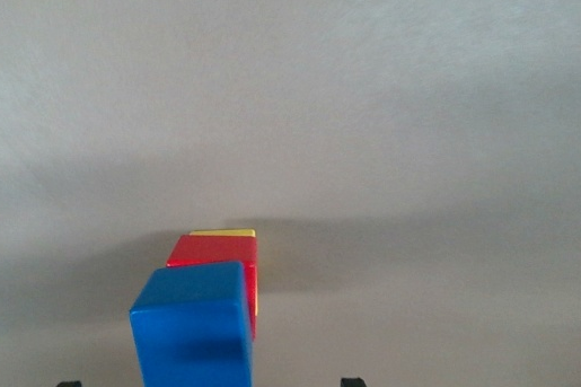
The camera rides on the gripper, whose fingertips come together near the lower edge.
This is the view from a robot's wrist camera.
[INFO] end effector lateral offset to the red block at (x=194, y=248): Left 1.5 cm
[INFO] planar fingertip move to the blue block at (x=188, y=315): Left 1.1 cm, up 2.0 cm
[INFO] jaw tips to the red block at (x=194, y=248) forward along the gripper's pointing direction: 9.7 cm
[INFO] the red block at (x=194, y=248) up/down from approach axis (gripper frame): Up 3.6 cm
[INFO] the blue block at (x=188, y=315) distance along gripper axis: 2.5 cm
